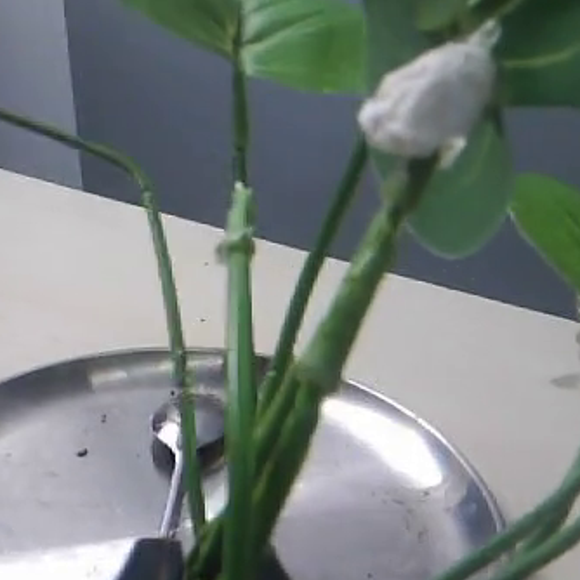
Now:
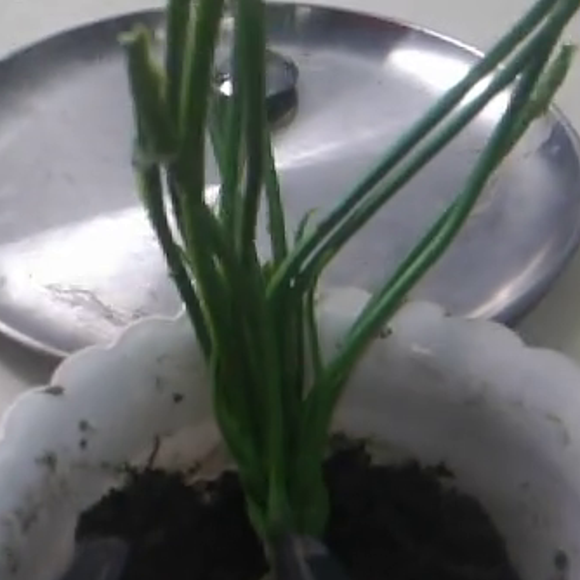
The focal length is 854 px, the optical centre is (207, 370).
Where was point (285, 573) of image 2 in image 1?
on the gripper
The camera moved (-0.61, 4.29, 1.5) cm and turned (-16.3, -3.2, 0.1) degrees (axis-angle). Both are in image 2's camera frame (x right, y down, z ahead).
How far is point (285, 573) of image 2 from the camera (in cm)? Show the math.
Match in image 1: it moves with the camera, so can't triangulate
Estimated depth ≈ 10.6 cm
